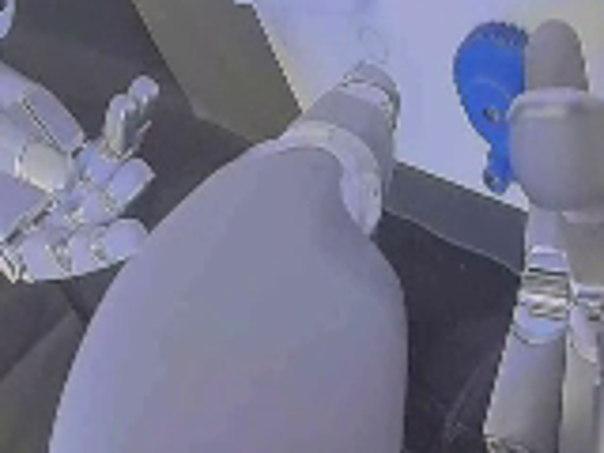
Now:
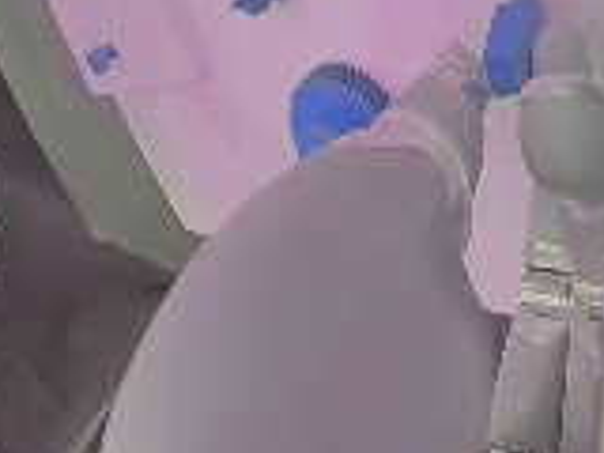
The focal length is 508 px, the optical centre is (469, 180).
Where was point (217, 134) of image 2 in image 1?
[366, 56]
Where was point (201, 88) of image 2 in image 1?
[359, 16]
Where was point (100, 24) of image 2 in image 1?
out of view
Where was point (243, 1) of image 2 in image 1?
out of view
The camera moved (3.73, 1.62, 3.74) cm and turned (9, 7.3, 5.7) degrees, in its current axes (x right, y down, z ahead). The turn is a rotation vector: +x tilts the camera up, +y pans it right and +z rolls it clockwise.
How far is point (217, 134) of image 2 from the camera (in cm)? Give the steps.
In image 1: (366, 56)
Lens distortion: too large to triangulate
Depth by eye ~ 27.3 cm
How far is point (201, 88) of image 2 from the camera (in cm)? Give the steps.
In image 1: (359, 16)
Lens distortion: too large to triangulate
Depth by eye ~ 25.3 cm
